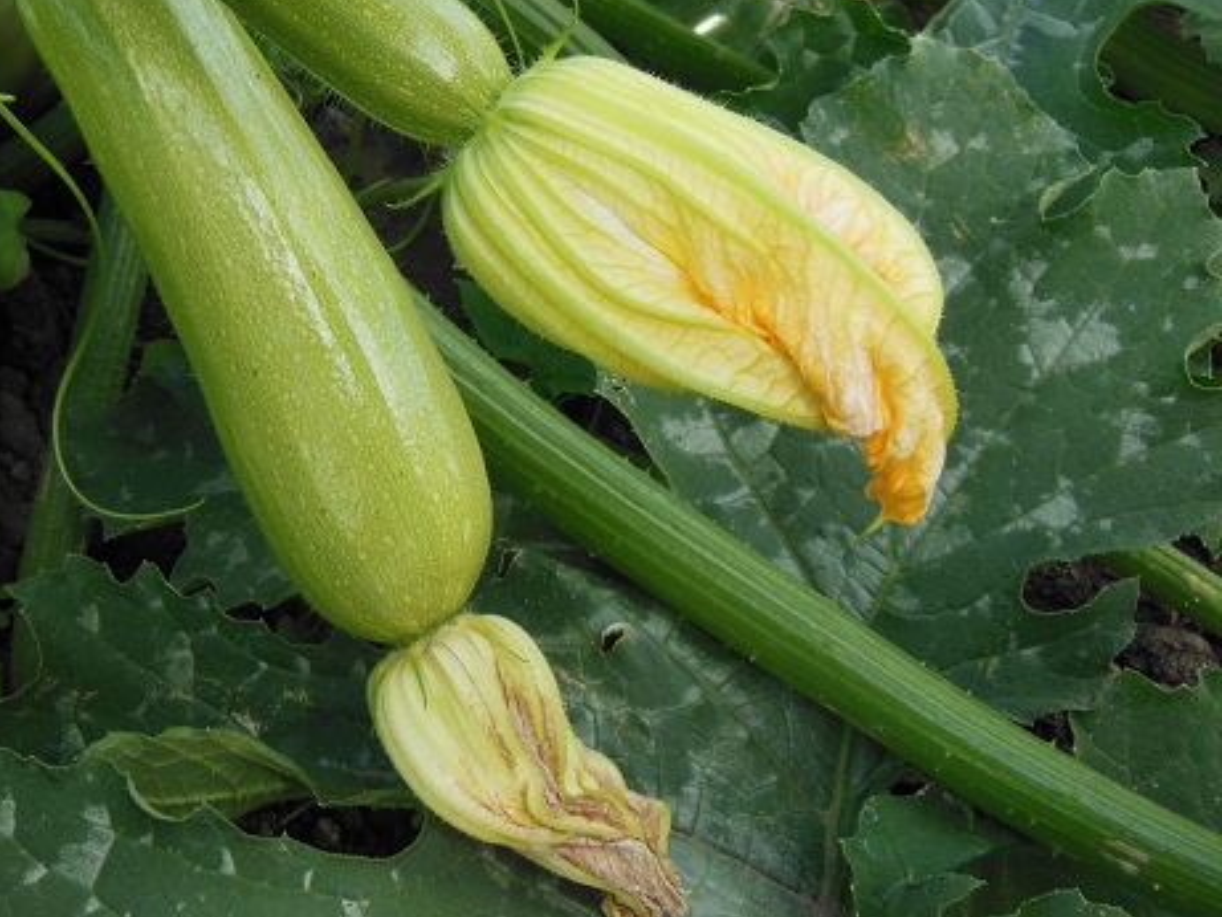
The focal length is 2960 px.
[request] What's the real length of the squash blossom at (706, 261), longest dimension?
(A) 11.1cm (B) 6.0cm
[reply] A
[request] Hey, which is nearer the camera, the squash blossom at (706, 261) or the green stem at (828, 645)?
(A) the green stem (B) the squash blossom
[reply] B
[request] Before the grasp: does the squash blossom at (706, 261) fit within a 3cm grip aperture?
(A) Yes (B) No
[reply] B
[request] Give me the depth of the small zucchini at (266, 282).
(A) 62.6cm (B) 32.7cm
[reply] A
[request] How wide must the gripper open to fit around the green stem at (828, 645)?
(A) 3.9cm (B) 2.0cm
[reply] B
